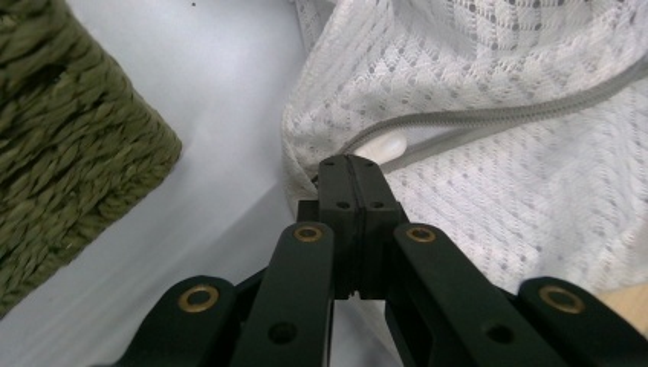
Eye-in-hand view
pixel (488, 233) vs pixel (58, 181) depth delta	3 centimeters
pixel (178, 129) → pixel (521, 262) length	12 centimeters
pixel (338, 165) → pixel (502, 251) length	6 centimeters
measured depth of pixel (521, 262)	10 centimeters
3D dist pixel (58, 181) to pixel (488, 233)	12 centimeters
depth reading for pixel (502, 251)	11 centimeters
pixel (311, 20) observed depth	12 centimeters
